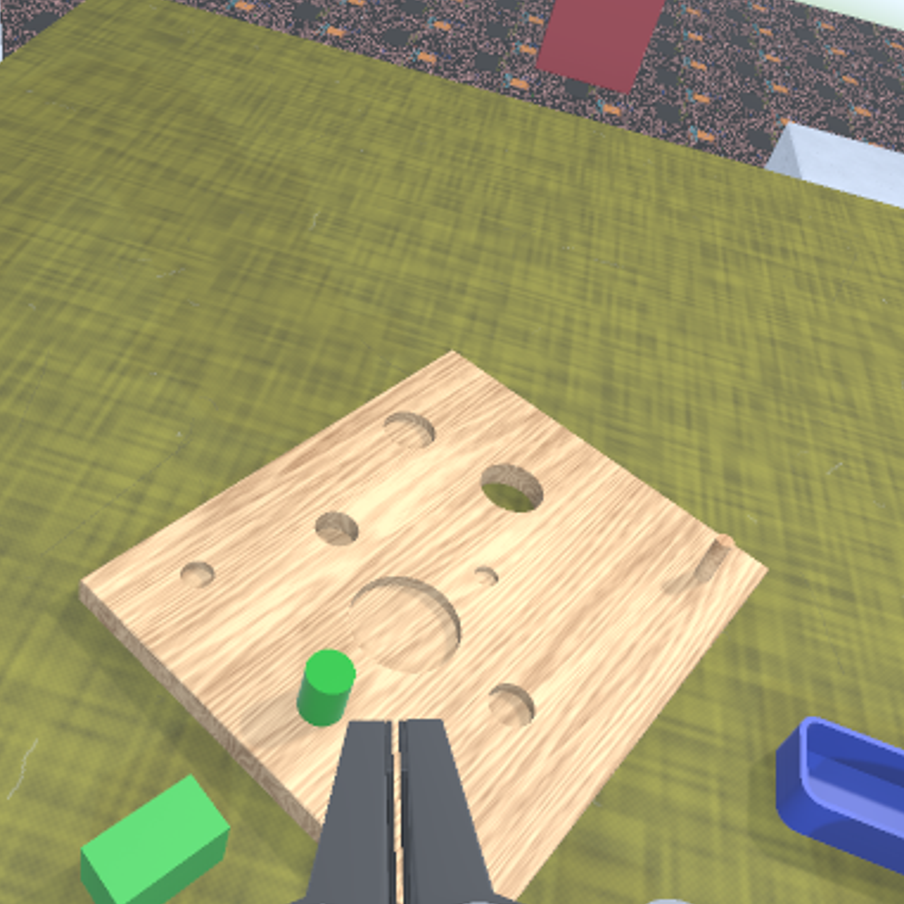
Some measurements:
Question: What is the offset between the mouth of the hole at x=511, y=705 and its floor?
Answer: 0.5cm

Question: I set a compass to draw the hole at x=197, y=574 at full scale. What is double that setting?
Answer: 1.2cm

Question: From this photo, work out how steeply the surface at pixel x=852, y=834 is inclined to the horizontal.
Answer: 89 degrees

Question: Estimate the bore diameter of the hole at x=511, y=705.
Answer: 1.6cm

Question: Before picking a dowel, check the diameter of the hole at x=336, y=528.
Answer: 1.7cm

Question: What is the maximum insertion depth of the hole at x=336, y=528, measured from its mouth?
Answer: 1.0cm

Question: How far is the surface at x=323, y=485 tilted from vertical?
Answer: 90 degrees

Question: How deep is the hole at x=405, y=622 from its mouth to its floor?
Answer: 0.5cm

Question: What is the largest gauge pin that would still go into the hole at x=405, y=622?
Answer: 4.1cm

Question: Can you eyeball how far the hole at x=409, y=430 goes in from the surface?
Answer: 0.5cm

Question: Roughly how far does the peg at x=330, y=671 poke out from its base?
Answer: 1.9cm

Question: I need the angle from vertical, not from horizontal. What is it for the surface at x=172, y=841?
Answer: 90 degrees

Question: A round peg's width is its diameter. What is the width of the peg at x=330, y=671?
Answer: 1.6cm

